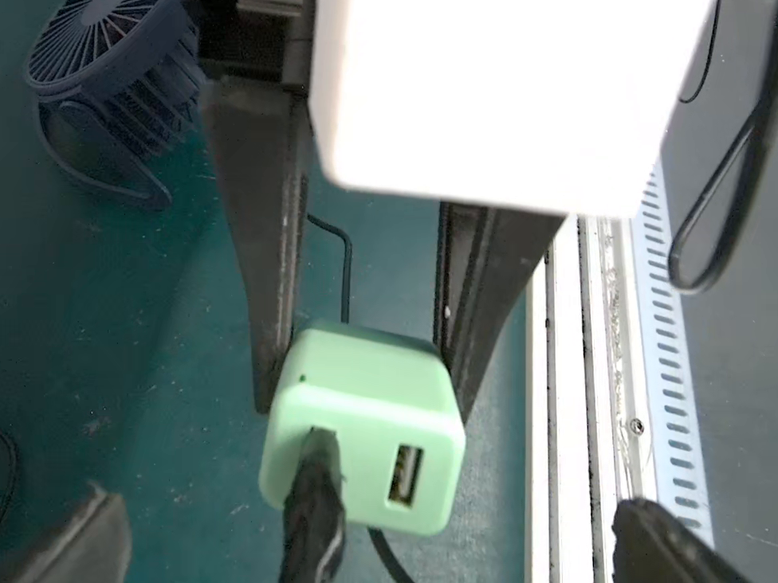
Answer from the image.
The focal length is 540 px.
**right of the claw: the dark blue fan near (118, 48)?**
No

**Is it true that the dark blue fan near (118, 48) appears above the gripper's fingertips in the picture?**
Yes.

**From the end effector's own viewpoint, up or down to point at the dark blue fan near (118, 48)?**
Camera frame says up.

